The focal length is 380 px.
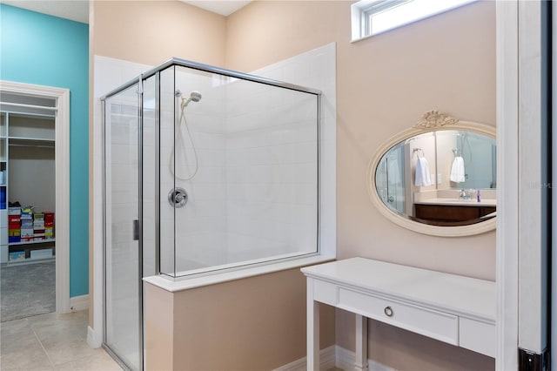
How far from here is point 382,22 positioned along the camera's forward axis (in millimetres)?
2492

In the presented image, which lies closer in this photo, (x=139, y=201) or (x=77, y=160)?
(x=139, y=201)

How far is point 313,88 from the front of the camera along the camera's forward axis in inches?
107

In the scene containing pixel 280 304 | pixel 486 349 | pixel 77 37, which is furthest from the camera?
pixel 77 37

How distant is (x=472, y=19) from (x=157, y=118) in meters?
1.78

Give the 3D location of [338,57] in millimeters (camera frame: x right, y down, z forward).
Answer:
(408, -860, 2539)

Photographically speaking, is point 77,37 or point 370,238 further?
point 77,37

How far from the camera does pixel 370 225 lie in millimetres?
2361

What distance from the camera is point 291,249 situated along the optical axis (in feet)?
8.81

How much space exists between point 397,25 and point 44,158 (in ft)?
19.3

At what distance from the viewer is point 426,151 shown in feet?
6.81

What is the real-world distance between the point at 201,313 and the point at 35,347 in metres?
1.71

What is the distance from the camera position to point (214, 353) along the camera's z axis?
6.63 ft

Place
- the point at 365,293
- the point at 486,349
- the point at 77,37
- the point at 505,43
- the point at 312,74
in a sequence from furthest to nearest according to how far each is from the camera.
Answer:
the point at 77,37
the point at 312,74
the point at 365,293
the point at 486,349
the point at 505,43

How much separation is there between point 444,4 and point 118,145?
2.30m

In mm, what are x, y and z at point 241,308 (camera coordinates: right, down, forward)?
(-209, 696, 2127)

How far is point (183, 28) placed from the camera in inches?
129

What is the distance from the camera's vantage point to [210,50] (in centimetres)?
347

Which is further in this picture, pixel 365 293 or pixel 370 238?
pixel 370 238

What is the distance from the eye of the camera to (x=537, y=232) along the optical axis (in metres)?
0.61

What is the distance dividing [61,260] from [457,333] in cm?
342

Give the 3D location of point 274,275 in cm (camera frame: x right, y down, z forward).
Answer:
(-2, 54, 227)

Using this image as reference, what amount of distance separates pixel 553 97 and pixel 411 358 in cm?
195
